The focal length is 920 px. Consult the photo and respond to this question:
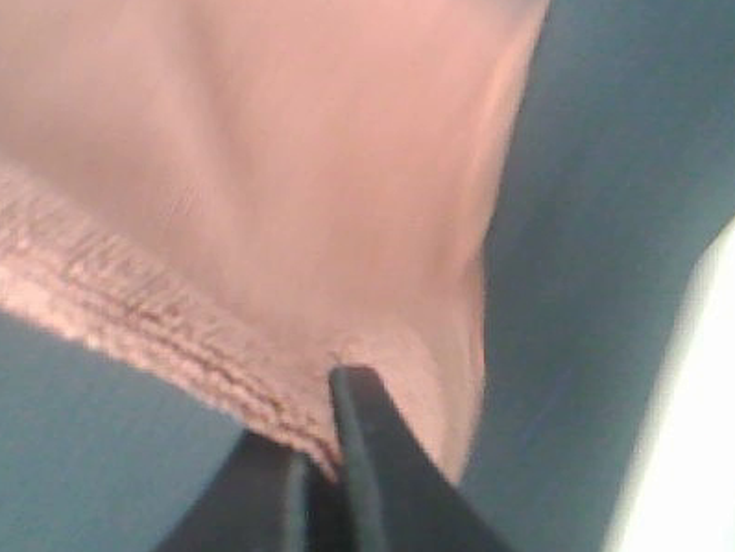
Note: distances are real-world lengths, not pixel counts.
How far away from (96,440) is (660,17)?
8.54 inches

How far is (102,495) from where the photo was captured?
276 mm

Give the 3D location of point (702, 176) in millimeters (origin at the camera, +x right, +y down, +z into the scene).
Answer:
(103, -31, 292)

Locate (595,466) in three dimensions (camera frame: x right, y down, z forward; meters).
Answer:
(0.068, 0.057, 0.289)

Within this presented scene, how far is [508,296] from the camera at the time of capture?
0.940 feet

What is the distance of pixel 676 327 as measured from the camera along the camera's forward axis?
0.290 meters

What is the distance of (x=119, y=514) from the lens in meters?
0.277

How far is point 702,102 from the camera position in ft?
0.959

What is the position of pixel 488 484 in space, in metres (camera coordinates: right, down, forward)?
(0.036, 0.062, 0.286)

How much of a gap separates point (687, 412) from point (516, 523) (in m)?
0.062

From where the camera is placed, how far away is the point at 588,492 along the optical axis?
0.948 feet

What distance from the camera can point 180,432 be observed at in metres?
0.277

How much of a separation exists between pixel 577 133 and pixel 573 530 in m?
0.120

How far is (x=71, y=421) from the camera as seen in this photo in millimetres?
274

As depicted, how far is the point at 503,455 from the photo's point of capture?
0.953 ft

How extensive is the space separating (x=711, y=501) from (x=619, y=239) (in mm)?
82

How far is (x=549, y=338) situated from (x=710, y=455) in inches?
2.26

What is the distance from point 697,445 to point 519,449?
52 mm
